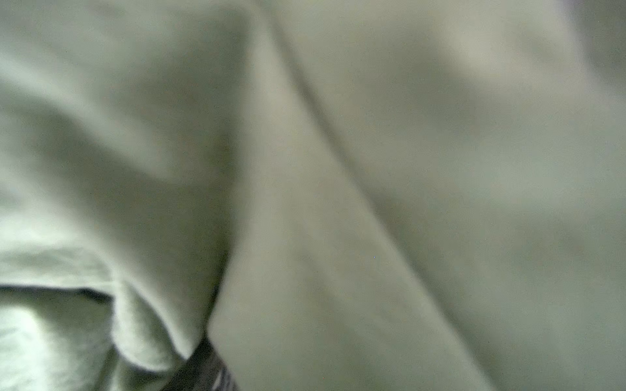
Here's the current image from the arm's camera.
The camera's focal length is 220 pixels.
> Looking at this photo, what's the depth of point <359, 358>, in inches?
3.0 in
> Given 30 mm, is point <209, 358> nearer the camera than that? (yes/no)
no
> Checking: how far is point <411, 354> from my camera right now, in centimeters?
8.1 cm
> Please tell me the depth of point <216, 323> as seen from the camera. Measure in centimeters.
7.3 cm
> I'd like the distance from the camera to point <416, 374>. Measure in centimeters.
8.0 cm
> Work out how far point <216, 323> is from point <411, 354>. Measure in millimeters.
71 mm
